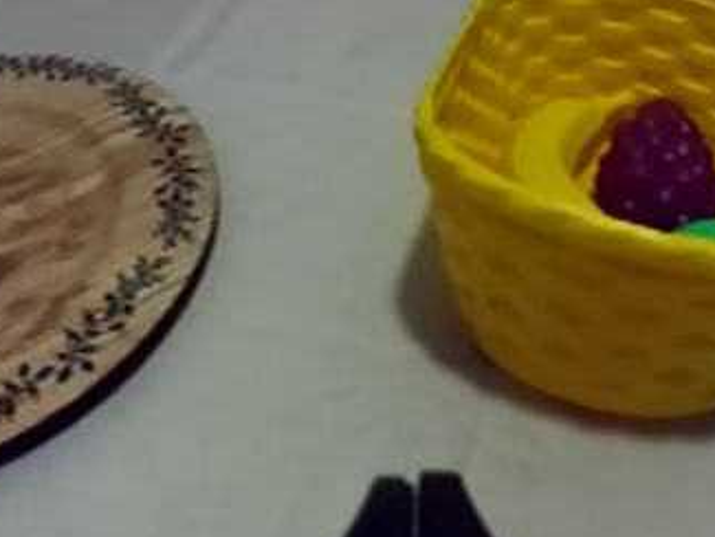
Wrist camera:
(1) Give a pixel on the grapes, and its distance along the optical axis in mm.
Solution: column 656, row 163, 365 millimetres
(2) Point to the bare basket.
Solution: Not found
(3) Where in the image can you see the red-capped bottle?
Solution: Not in view
(4) What's the depth of point column 287, row 243 in this frame? Measure in mm. Just the number.
Solution: 390
(5) Locate the banana with one point.
Solution: column 548, row 146
